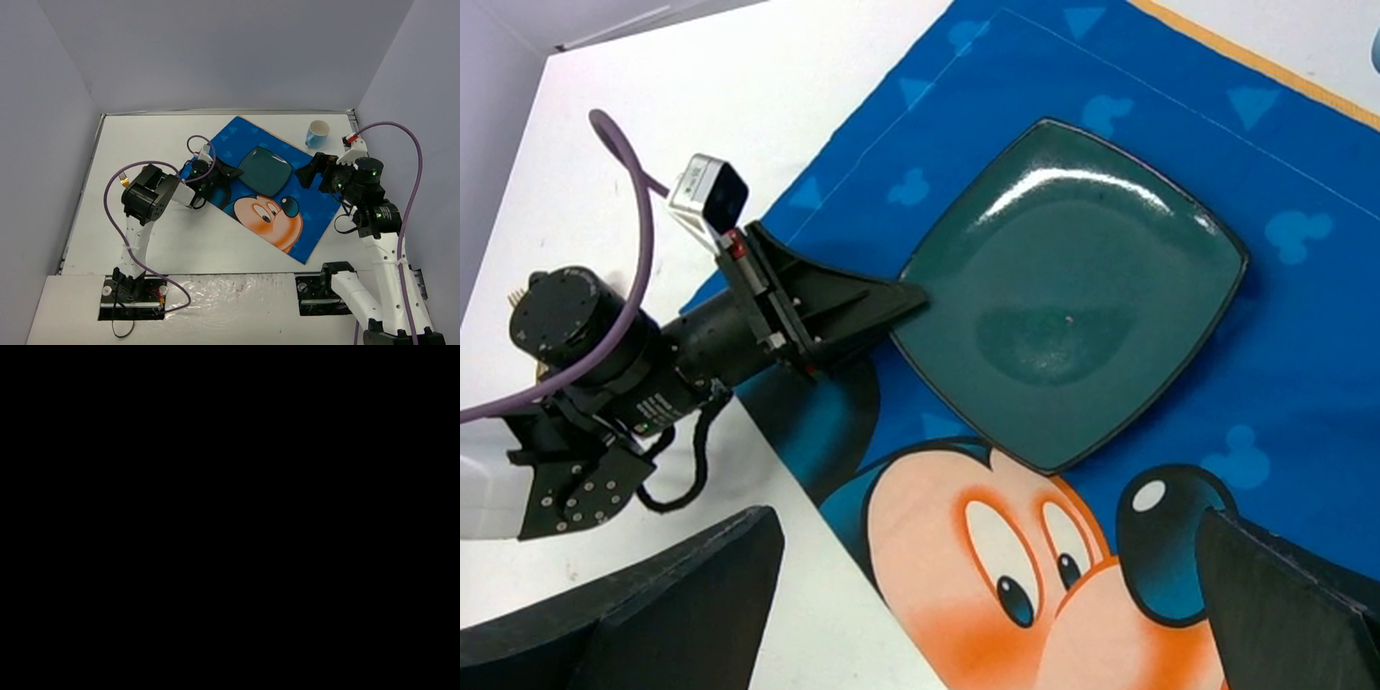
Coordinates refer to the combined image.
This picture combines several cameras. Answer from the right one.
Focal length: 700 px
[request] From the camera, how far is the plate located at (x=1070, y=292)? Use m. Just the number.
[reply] 0.428
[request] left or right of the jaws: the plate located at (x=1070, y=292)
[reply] right
